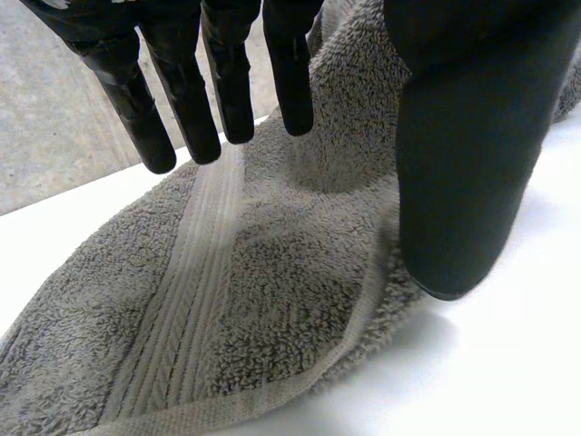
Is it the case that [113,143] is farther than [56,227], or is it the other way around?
[113,143]

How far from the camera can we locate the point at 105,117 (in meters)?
0.590

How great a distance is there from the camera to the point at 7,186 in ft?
1.730

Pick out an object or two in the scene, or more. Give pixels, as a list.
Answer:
- towel (254,299)

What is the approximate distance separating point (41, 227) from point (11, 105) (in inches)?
8.11

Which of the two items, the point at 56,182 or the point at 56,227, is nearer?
the point at 56,227

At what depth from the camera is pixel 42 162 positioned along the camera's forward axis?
549mm

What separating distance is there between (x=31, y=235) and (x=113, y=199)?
0.105 metres

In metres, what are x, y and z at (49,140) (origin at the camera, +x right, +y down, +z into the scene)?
(-0.376, -0.126, 0.549)

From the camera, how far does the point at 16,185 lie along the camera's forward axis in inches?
21.02

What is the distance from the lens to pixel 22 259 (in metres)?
0.384

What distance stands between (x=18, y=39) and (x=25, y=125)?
0.120m

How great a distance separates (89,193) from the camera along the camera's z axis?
536 mm

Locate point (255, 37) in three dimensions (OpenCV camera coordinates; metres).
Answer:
(-0.074, -0.377, 0.730)

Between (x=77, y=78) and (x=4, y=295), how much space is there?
38.0 cm

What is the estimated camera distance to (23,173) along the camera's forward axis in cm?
53.6

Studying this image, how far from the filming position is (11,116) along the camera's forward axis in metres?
0.517
